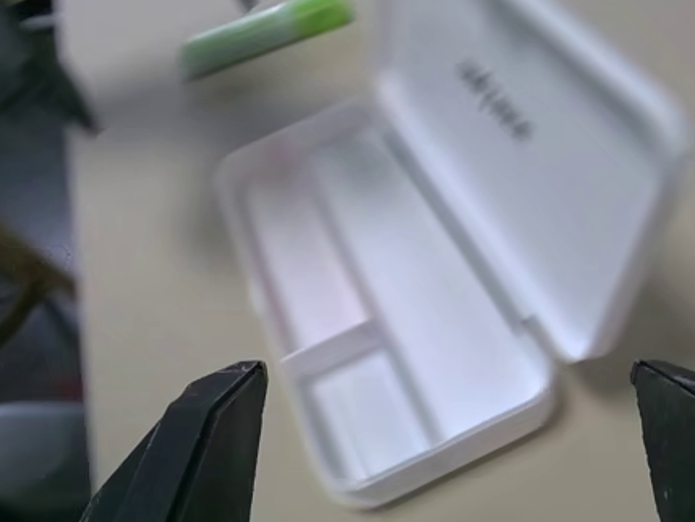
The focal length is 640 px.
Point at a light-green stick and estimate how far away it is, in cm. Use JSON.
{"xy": [266, 33], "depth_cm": 39.1}
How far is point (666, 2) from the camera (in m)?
0.324
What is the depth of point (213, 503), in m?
0.092
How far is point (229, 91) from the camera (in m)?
0.383
